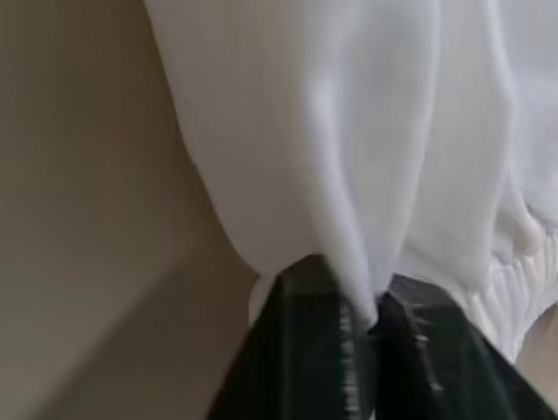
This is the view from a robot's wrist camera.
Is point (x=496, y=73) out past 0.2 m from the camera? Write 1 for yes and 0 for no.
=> 0
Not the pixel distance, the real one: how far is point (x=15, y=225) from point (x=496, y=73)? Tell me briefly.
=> My estimate is 0.061 m.
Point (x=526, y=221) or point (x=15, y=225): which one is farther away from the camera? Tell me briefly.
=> Farther: point (x=526, y=221)
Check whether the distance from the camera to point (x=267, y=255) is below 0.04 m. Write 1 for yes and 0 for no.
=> 0
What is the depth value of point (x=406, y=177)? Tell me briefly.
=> It's about 0.079 m away.
